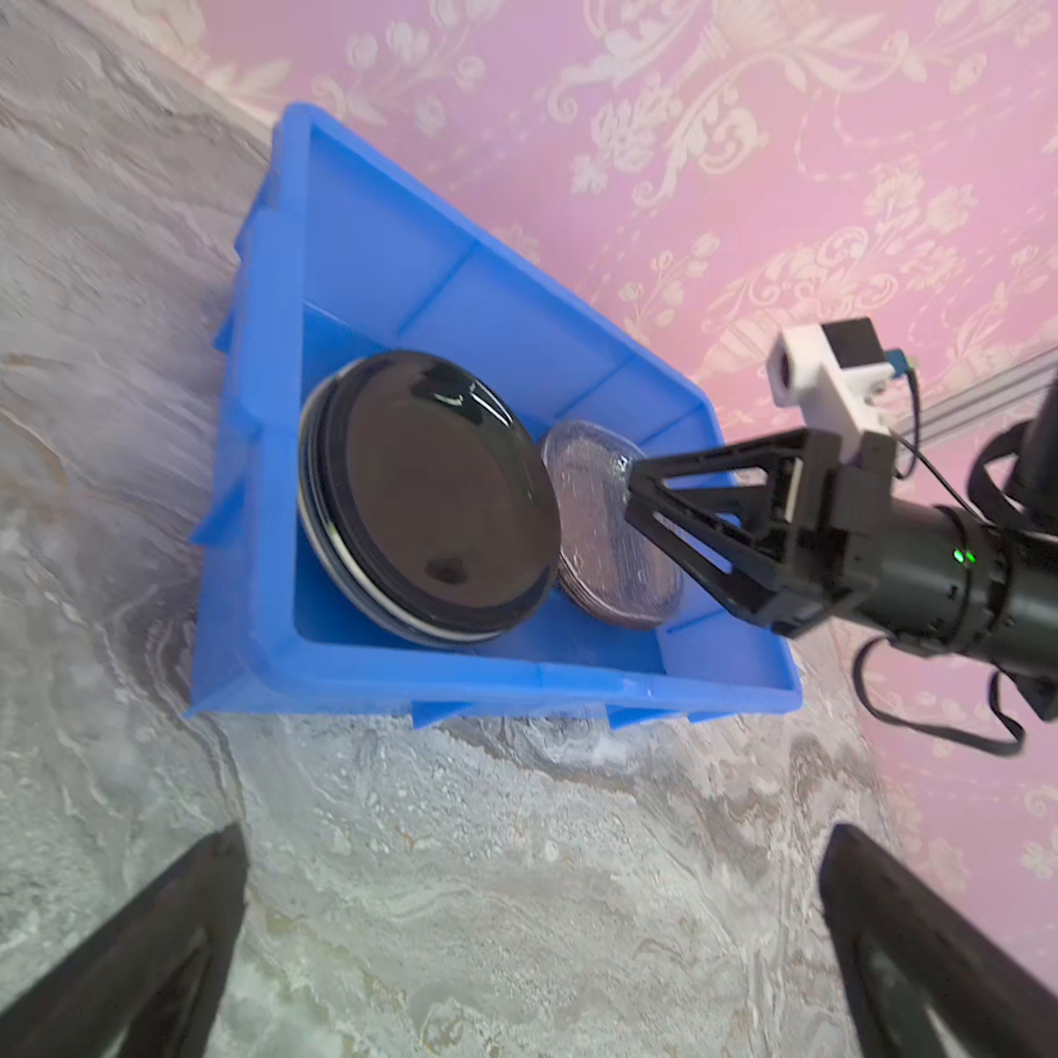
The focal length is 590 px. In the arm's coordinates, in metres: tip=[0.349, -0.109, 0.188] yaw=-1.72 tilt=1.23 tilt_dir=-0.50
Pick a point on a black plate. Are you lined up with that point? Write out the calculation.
Black plate: at (436, 495)
Spot straight below the gripper: (161, 914)
Gap right in the picture ≈ 0.062 m
Gap up in the picture ≈ 0.177 m
Picture right, in the arm's axes = (cos(yaw), sin(yaw)) = (cos(-1.72), sin(-1.72)) = (-0.149, -0.989)
Picture up, in the arm's axes = (-sin(yaw), cos(yaw)) = (0.989, -0.149)
Move = gap right * picture right + gap up * picture up = 0.062 * (-0.149, -0.989) + 0.177 * (0.989, -0.149) = (0.166, -0.088) m
Target = tip + move = (0.349, -0.109) + (0.166, -0.088) = (0.515, -0.197) m
Distance to move = sqrt(0.166^2 + (-0.088)^2) = 0.188 m
Lined up (within 0.02 m)? 0.188 >= 0.02, so no
